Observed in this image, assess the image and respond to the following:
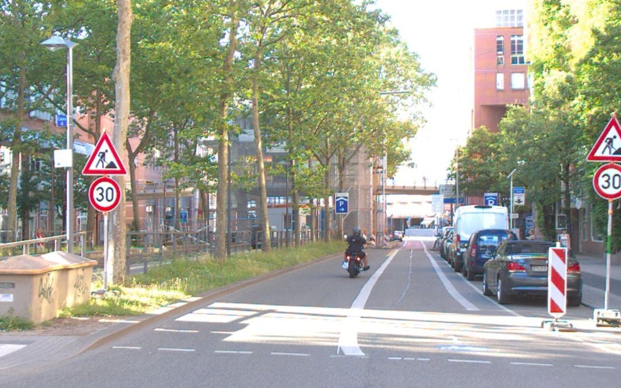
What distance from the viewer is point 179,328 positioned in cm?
1392

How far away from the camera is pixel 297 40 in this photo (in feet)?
141

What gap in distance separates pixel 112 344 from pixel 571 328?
24.1 ft

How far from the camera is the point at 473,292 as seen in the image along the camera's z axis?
23.4 metres

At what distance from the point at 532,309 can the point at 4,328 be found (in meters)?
10.8

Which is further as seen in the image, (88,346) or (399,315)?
(399,315)

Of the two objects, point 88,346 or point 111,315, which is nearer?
point 88,346

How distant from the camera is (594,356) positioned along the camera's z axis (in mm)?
11748

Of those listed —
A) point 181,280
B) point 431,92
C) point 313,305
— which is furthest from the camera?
point 431,92

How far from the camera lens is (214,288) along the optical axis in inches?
837

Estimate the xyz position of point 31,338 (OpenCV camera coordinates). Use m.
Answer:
(-3.60, 1.78, 11.73)

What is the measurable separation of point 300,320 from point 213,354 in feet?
14.5

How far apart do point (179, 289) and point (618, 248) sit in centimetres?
2677

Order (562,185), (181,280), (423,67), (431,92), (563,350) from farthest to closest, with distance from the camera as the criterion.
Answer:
(431,92), (423,67), (562,185), (181,280), (563,350)

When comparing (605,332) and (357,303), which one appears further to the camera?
(357,303)

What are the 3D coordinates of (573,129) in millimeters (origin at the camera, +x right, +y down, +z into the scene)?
(8651, -2024, 30784)

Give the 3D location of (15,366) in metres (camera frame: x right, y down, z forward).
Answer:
(-3.18, 1.77, 9.78)

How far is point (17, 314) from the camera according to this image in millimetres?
12904

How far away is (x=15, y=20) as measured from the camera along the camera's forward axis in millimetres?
43265

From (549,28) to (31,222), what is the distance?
4363cm

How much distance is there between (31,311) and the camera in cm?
1287

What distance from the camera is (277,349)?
1167cm

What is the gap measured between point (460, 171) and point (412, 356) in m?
67.4
